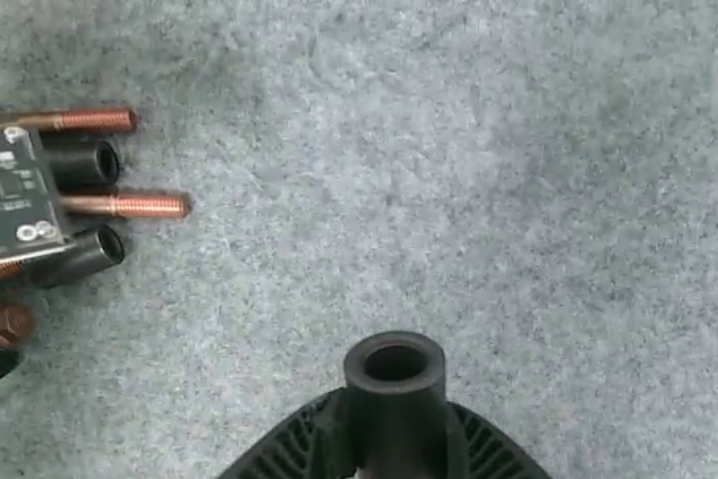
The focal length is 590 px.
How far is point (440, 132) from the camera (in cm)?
25.7
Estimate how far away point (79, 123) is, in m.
0.248
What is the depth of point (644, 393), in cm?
26.8
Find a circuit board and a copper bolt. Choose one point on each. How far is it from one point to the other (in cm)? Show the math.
Circuit board: at (31, 217), depth ≈ 23.2 cm
Copper bolt: at (124, 205), depth ≈ 25.0 cm
Gap in the image plane ≈ 2.9 cm
Depth gap = 25.0 − 23.2 = 1.8 cm
Distance = √(gap in the image plane² + depth gap²) = √(2.9² + 1.8²) = 3.4 cm
